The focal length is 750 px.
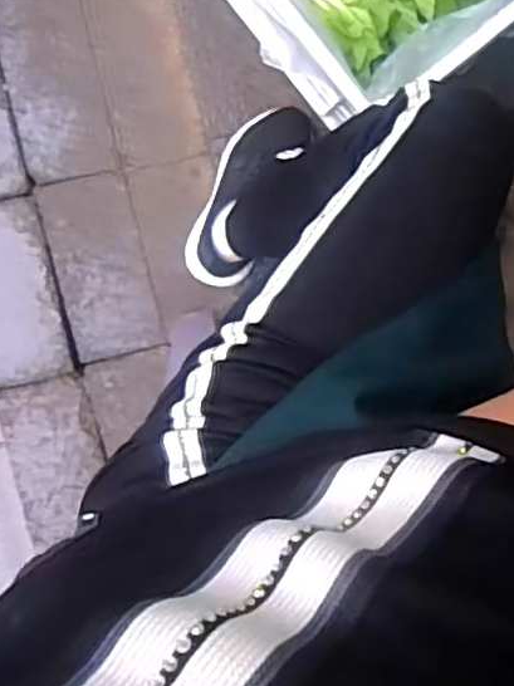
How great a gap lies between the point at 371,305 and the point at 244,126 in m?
0.507

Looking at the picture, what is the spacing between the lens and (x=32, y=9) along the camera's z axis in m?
0.960

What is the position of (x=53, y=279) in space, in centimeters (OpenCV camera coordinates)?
(-25.1, -8.7, 100.7)

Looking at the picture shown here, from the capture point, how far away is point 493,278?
56.2 centimetres

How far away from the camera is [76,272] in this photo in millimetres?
1010

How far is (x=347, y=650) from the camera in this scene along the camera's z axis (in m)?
0.126

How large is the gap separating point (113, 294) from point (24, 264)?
0.113 m

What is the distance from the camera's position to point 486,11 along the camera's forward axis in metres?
0.771

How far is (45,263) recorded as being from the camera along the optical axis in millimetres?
1003

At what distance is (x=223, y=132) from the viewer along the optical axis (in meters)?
0.974

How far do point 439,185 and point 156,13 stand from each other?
57.0cm

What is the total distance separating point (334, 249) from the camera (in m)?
0.545

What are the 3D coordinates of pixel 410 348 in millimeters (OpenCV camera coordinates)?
(102, 3, 491)

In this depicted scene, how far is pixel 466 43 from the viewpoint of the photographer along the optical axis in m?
0.760

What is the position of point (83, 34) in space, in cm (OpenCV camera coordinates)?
(-21.9, -39.7, 96.4)

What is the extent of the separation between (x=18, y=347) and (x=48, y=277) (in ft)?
0.308

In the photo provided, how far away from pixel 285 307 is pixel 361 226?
0.086 m

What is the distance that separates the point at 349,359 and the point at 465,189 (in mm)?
178
